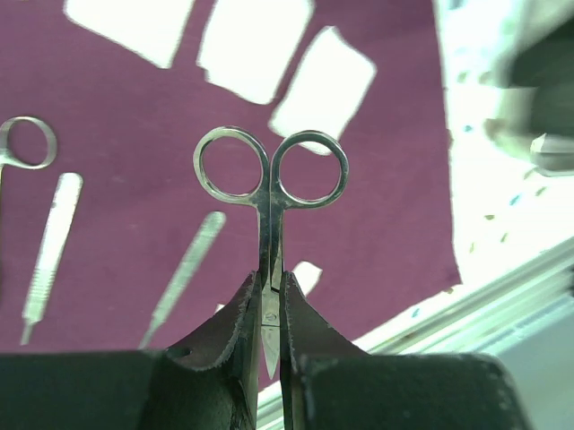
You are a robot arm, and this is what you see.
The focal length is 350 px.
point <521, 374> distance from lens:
18.6 inches.
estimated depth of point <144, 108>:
7.7 inches.
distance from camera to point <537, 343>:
17.8 inches.
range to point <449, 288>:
13.7 inches.
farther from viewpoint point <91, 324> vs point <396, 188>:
Point <396, 188>.
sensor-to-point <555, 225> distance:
14.5 inches.
